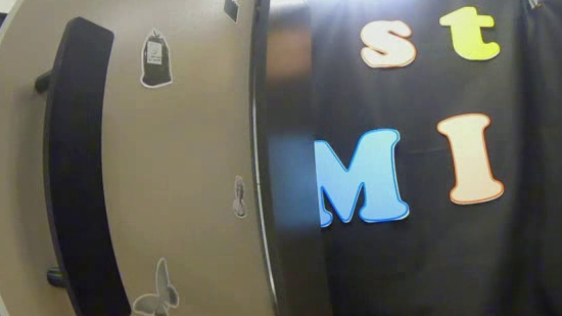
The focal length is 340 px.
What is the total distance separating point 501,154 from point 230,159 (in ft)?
2.709

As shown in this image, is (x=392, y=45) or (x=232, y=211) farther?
(x=392, y=45)

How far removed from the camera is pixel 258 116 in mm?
424

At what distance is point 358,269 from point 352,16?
1.013m

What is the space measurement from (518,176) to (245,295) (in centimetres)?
86.0

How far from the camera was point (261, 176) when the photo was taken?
0.418m

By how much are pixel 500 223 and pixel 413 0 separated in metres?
0.980

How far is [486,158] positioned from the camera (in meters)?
0.825

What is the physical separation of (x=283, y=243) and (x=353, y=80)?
30.54 inches

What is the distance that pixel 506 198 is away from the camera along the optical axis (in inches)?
30.46

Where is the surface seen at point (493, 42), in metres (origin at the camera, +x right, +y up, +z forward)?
(0.687, 0.498, 0.911)

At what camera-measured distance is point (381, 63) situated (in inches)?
40.50

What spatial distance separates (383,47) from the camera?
104.5 centimetres

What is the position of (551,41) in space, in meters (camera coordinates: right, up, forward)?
(0.812, 0.488, 0.739)

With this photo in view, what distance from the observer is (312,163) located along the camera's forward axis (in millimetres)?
673

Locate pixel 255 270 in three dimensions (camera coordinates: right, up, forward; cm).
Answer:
(-3.6, -15.1, 37.9)

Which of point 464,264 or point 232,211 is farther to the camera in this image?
point 464,264

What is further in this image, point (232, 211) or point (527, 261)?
point (527, 261)

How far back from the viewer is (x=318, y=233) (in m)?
0.640

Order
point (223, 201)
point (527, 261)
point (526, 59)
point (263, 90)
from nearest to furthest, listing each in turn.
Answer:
1. point (223, 201)
2. point (263, 90)
3. point (527, 261)
4. point (526, 59)

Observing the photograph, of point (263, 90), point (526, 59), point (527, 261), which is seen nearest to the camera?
point (263, 90)

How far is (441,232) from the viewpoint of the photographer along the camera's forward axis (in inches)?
32.53

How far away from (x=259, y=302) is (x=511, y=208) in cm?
79.8
